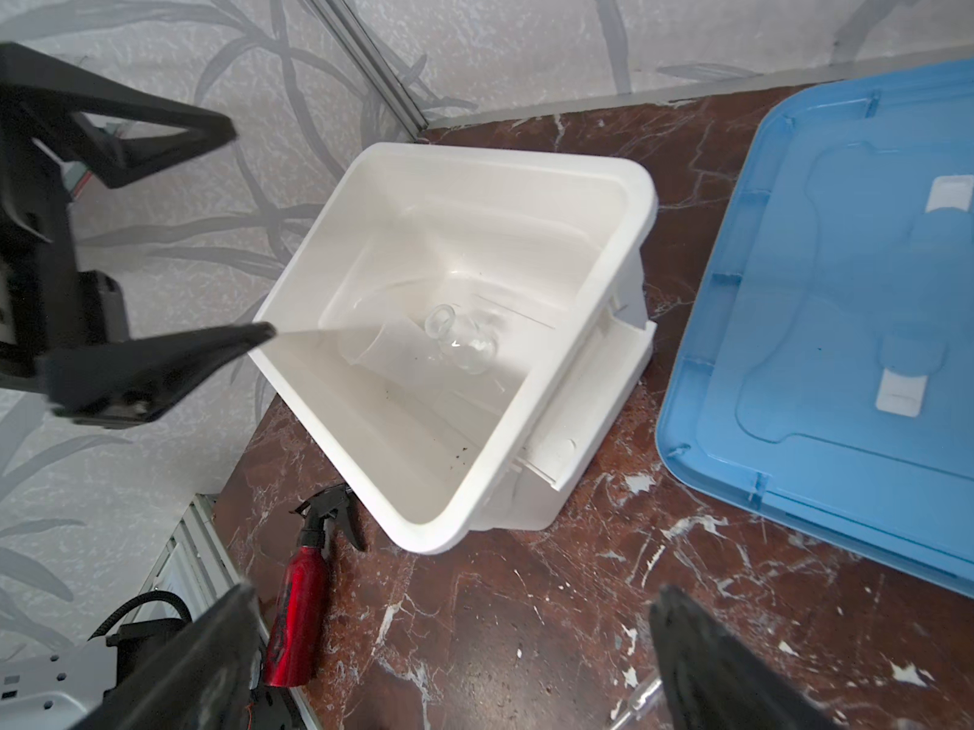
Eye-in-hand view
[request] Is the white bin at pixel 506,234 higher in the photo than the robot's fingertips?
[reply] Yes.
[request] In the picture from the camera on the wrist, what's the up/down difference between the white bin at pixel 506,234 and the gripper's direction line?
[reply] Just 0.021 metres up.
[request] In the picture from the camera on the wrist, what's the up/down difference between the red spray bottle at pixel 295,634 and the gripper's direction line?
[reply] Just 0.325 metres down.
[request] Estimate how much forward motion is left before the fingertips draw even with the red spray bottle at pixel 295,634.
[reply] Roughly 0.198 metres.
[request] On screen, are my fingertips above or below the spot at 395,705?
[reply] In the photo, the fingertips are above the spot at 395,705.
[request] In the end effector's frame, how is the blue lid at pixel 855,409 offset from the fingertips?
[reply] Shift 0.265 metres right, 0.054 metres down and 0.161 metres forward.
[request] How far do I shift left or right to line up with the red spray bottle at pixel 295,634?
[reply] Looks like 0.151 metres left.
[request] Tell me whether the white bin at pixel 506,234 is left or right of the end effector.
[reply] Right, that's it.
